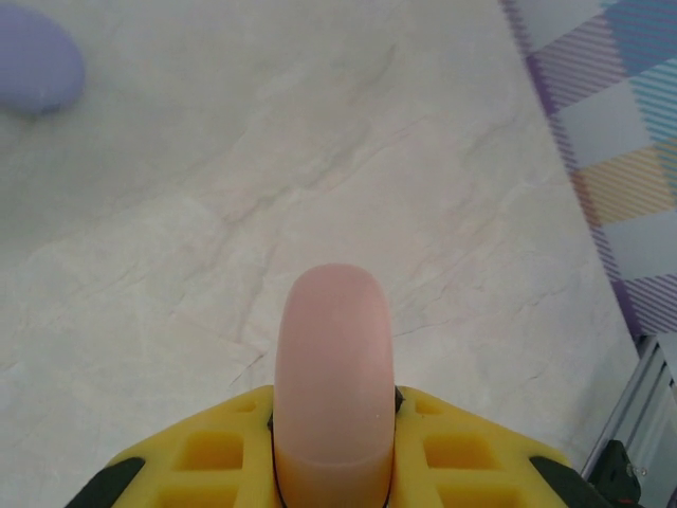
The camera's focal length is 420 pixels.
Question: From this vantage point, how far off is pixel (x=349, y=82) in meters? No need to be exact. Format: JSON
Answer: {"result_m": 0.33}

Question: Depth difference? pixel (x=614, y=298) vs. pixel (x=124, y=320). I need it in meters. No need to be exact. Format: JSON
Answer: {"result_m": 0.33}

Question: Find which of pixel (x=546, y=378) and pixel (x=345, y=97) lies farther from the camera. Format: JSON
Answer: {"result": "pixel (x=546, y=378)"}

